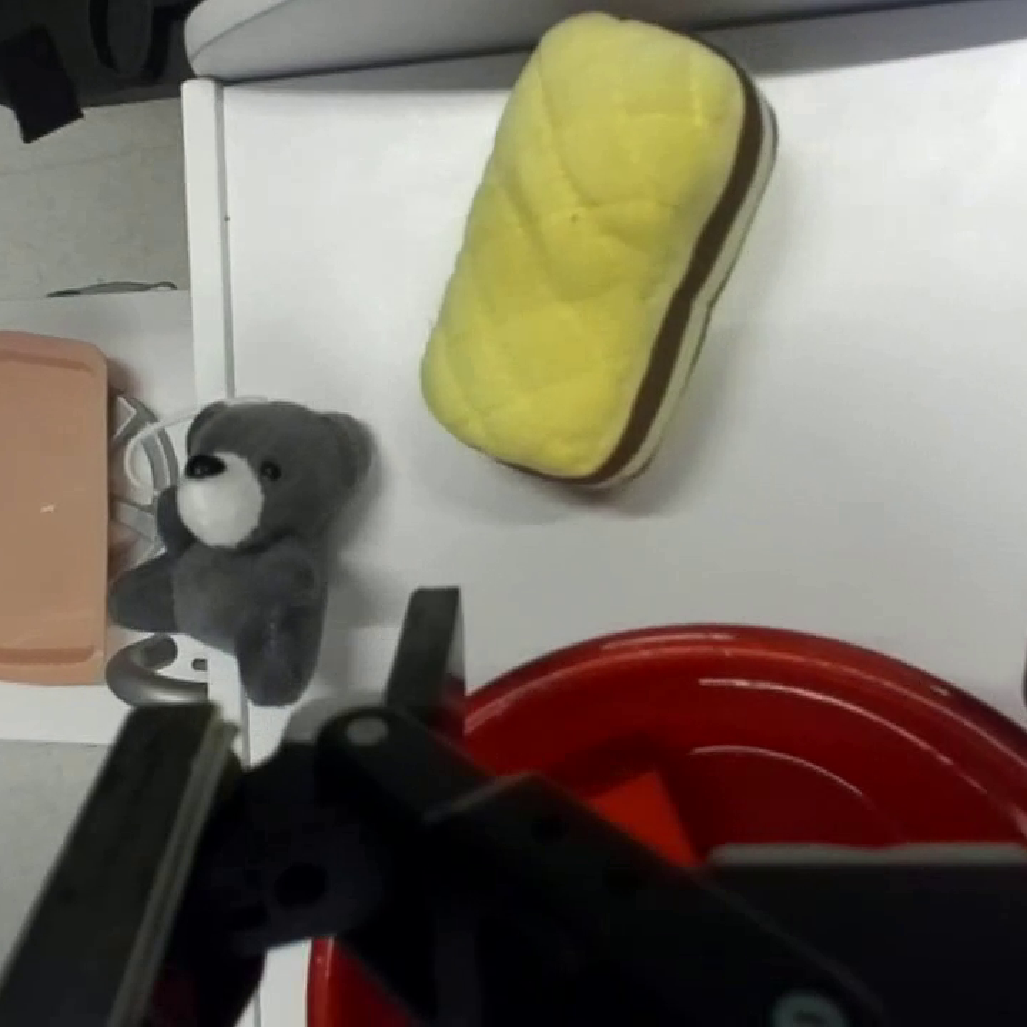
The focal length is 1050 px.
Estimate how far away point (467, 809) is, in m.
0.096
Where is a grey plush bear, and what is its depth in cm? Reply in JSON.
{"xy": [257, 537], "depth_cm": 21.6}
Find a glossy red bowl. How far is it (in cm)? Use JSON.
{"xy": [792, 686], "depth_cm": 18.9}
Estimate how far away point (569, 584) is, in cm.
23.9
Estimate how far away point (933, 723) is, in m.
0.175
